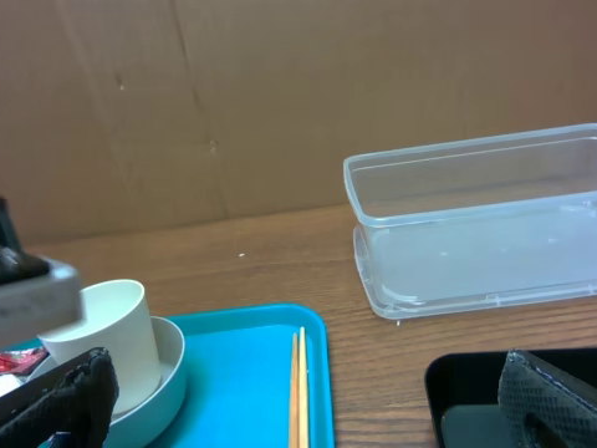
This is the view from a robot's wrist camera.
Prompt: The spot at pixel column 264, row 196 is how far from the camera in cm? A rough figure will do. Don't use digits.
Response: sixty-three centimetres

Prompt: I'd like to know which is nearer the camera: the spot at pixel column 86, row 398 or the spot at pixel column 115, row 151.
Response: the spot at pixel column 86, row 398

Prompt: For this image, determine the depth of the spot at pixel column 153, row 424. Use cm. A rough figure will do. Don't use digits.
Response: twenty-eight centimetres

